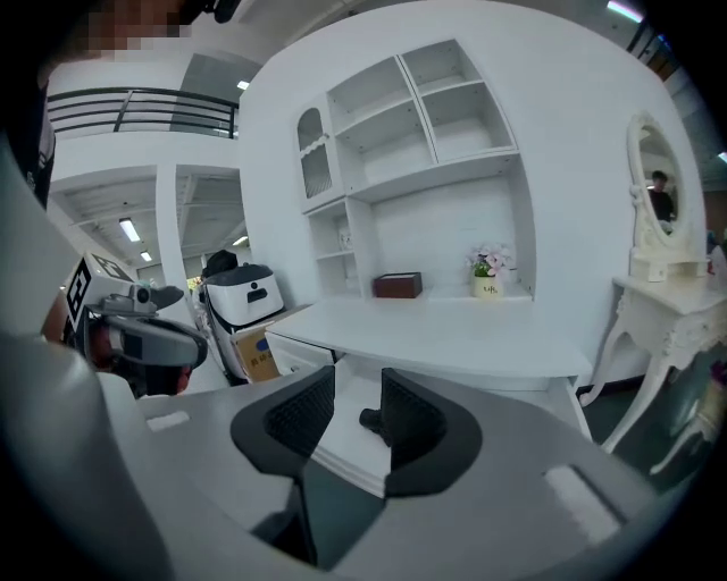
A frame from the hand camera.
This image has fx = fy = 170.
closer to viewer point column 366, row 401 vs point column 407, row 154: point column 366, row 401
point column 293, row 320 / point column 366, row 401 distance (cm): 47.7
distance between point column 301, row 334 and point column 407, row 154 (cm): 96.1
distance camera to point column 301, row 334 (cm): 57.0
